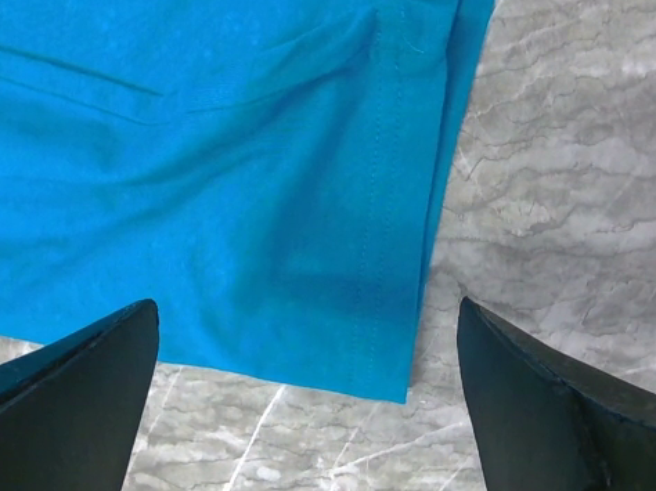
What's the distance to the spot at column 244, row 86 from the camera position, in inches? 7.2 inches.
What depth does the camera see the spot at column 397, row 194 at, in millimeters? 183 millimeters.
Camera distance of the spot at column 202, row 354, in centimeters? 20.7 centimeters.
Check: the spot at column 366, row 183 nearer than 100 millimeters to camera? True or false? False.
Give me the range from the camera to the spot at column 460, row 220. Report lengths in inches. 7.3 inches.
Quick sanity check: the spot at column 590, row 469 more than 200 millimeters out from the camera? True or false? False.
